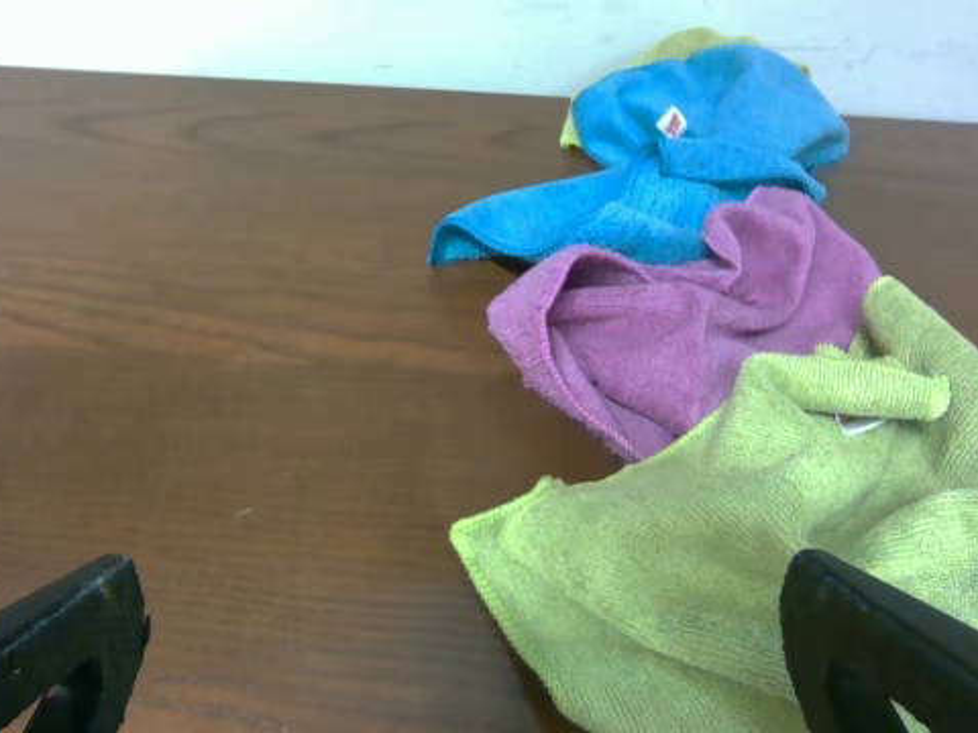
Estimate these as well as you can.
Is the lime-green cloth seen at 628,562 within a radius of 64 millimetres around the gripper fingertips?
no
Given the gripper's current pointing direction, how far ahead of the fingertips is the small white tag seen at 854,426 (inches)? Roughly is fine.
6 inches in the pointing direction.
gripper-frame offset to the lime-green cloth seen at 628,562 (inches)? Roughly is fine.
It's 2 inches to the right, 3 inches down and 4 inches forward.
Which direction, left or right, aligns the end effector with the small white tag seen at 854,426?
Looks like right.
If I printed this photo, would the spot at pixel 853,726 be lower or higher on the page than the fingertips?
The spot at pixel 853,726 is lower in the photo.
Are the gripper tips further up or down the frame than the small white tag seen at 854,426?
In the frame, the gripper tips appear further down.
